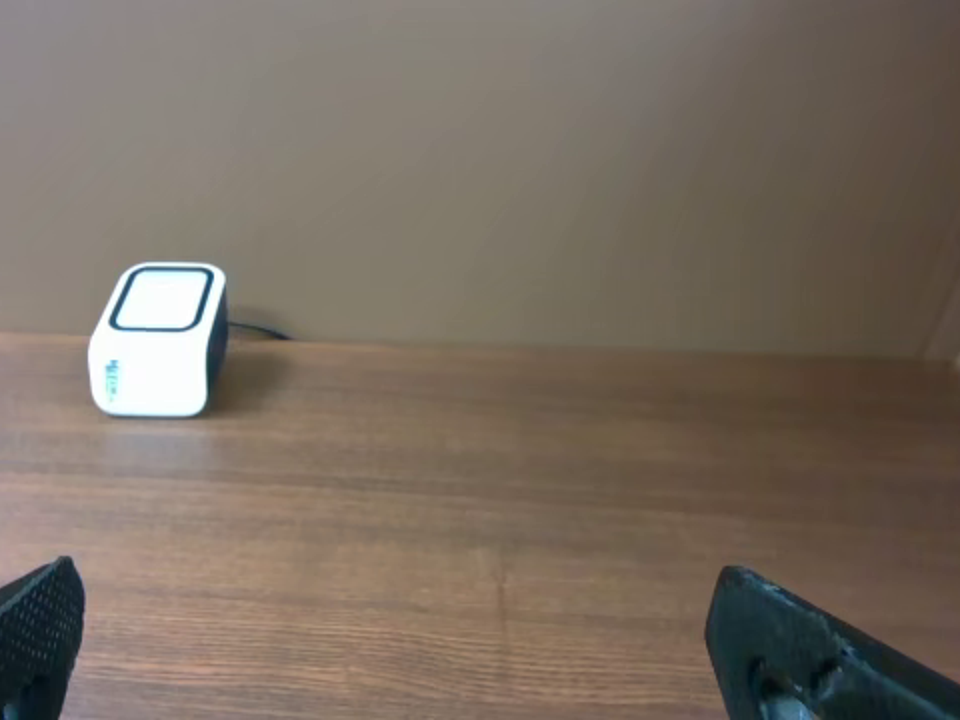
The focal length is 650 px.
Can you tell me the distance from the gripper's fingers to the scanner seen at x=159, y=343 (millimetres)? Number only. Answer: 431
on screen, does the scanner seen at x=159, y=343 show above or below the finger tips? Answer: above
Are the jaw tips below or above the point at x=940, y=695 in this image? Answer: above
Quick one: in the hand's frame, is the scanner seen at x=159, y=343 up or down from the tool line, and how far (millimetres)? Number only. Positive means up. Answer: -120
